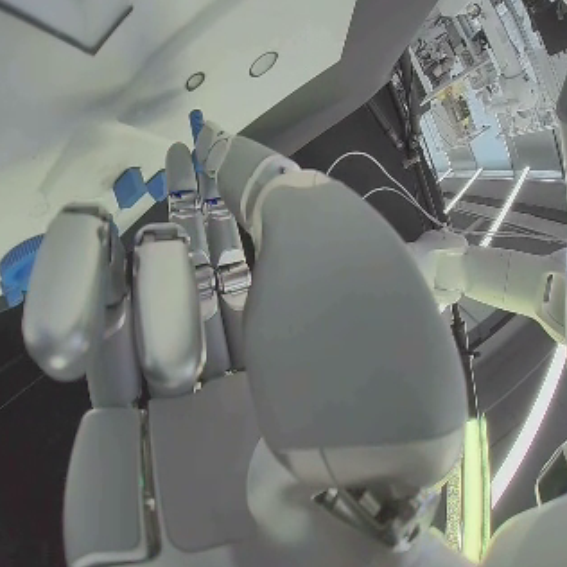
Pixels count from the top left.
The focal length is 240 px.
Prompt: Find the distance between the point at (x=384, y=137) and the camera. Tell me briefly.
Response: Around 63 cm.

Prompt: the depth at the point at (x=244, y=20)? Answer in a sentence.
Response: It's about 9 cm away.

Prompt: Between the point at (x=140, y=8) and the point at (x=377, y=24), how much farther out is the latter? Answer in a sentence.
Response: It's 13 cm farther away.

